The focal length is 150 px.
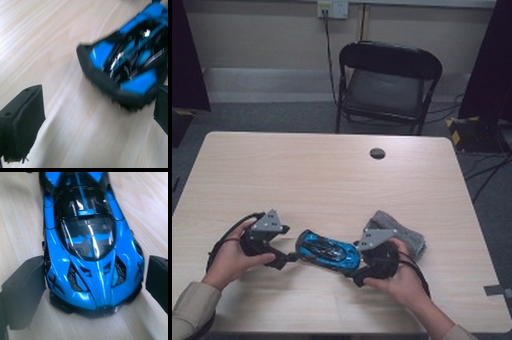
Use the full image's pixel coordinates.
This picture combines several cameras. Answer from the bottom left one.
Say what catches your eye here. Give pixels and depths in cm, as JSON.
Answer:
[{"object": "car", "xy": [88, 252], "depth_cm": 8.5}]

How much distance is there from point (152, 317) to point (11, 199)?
6.80 inches

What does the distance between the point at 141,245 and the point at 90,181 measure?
70mm

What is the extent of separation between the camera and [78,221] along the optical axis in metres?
0.092

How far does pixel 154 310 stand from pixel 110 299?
0.049 metres

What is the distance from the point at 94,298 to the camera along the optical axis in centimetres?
7.9

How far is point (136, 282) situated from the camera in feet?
0.279

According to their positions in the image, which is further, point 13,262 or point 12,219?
point 12,219

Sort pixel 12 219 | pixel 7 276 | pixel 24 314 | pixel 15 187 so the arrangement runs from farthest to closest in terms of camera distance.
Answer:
1. pixel 15 187
2. pixel 12 219
3. pixel 7 276
4. pixel 24 314

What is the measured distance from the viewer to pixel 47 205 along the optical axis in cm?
10.8

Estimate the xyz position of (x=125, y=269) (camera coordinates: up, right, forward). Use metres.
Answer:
(-0.007, 0.023, 0.085)

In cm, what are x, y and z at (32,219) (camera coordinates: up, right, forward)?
(3.5, -5.0, 14.8)

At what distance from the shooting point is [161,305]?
0.079 metres

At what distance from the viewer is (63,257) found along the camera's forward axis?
0.086m

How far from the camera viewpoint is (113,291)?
0.266 ft

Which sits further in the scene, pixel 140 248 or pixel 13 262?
pixel 13 262

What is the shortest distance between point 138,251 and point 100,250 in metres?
0.023

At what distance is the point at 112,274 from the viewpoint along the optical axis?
8.3 centimetres
